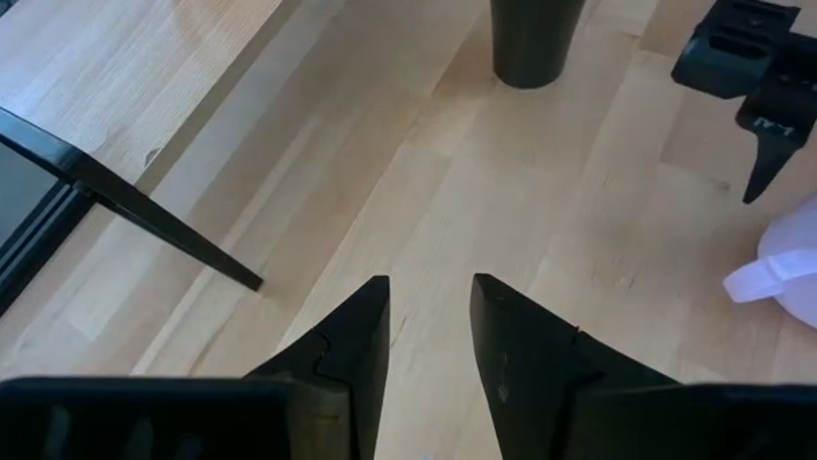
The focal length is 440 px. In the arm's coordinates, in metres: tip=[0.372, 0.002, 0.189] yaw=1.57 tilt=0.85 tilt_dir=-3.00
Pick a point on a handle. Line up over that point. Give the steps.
Handle: at (755, 283)
Spot straight below the gripper: (456, 393)
Offset right in the picture ≈ 0.163 m
Offset up in the picture ≈ 0.043 m
Picture right, in the arm's axes = (cos(yaw), sin(yaw)) = (cos(1.57), sin(1.57)) = (0.001, 1.000)
Picture up, in the arm's axes = (-sin(yaw), cos(yaw)) = (-1.000, 0.001)
Move = offset right × picture right + offset up × picture up = 0.163 × (0.001, 1.000) + 0.043 × (-1.000, 0.001) = (-0.043, 0.163) m
Target = tip + move = (0.372, 0.002) + (-0.043, 0.163) = (0.329, 0.165) m
Distance to move = √((-0.043)² + 0.163²) = 0.169 m
Lined up already (within 0.02 m)? 0.169 ≥ 0.02, so no
